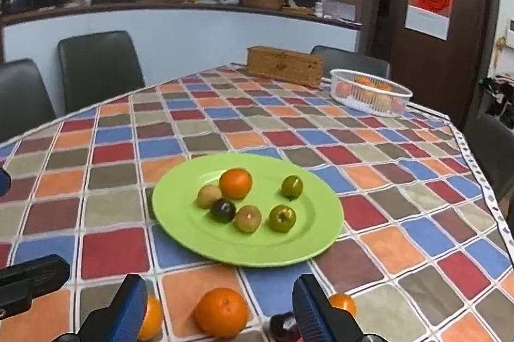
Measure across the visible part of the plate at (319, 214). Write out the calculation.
Actual span ≈ 21.7 cm
Edges: (153, 194), (342, 226)
Span in the image = √((342 − 153)² + (226 − 194)²) = 192 px
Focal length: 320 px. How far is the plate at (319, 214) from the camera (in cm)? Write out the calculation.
Depth = focal length × actual span ÷ span in the image = 320 × 21.7 ÷ 192 = 36.2 cm
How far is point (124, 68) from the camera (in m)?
1.225
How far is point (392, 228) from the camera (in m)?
0.367
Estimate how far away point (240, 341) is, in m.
0.234
